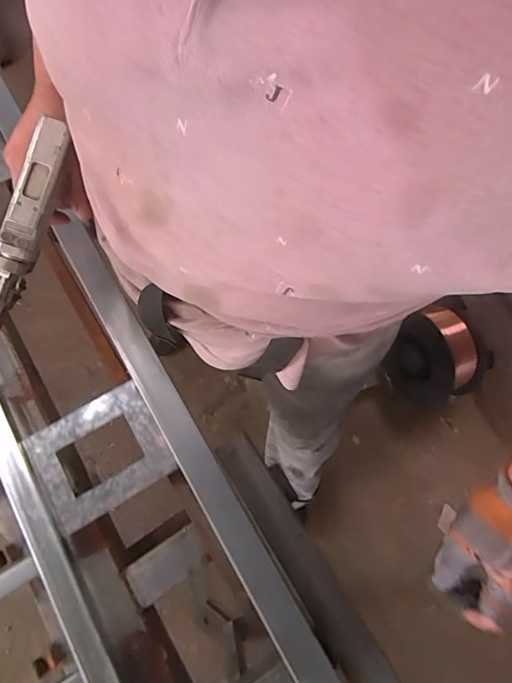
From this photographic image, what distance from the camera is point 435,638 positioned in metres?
1.244

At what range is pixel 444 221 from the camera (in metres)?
0.236

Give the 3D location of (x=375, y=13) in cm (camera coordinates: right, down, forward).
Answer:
(4.5, -12.7, 17.3)

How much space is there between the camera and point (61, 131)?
1.290 ft

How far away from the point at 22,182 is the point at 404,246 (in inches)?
13.16

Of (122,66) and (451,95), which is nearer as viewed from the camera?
(451,95)

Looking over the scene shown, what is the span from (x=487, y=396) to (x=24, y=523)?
131.7 cm

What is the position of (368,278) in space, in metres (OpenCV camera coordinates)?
(0.066, -0.039, 0.282)

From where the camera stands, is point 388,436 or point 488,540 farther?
point 388,436

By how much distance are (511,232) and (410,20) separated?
11.6 centimetres

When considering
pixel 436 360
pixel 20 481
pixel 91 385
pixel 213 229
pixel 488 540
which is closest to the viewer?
pixel 213 229

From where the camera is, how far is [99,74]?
0.248 meters

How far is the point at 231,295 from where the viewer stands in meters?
0.352

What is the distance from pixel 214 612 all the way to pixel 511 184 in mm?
1268

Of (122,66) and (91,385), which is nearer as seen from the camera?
(122,66)

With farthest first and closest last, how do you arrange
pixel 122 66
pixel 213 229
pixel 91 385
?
pixel 91 385 → pixel 213 229 → pixel 122 66

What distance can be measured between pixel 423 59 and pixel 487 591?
0.460 meters

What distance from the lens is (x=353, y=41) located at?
0.183 meters

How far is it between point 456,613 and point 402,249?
1.318 meters

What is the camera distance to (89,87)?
261mm

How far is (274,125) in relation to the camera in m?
0.225

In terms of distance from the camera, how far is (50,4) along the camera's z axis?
24.6 centimetres

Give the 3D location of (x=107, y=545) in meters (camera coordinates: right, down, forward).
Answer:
(-0.183, 0.246, 0.567)
